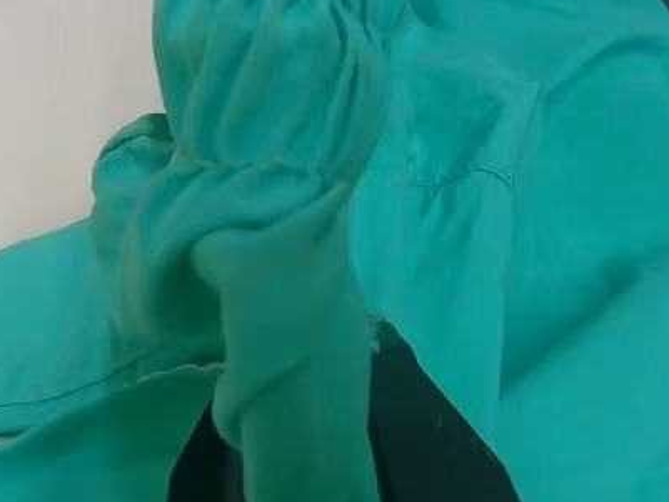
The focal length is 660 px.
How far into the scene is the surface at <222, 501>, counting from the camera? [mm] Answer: 63
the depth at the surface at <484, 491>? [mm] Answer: 65
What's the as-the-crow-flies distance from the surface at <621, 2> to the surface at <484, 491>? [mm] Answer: 169
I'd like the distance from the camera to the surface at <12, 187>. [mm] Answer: 234
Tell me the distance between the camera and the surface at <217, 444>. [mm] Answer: 67
